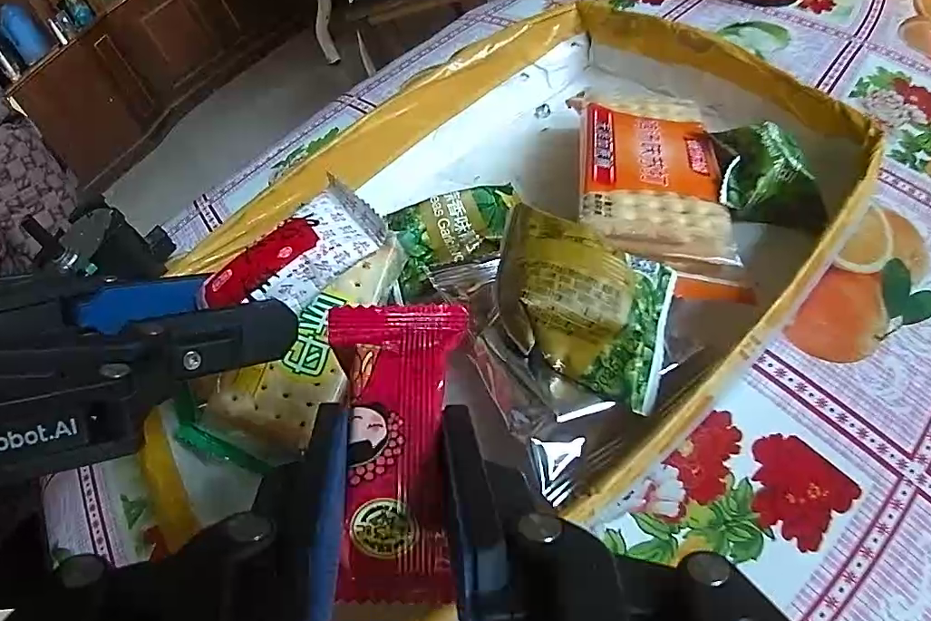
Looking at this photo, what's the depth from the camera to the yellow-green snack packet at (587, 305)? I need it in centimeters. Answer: 14.1 centimeters, roughly.
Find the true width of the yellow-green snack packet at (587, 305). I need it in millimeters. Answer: It measures about 37 millimeters.
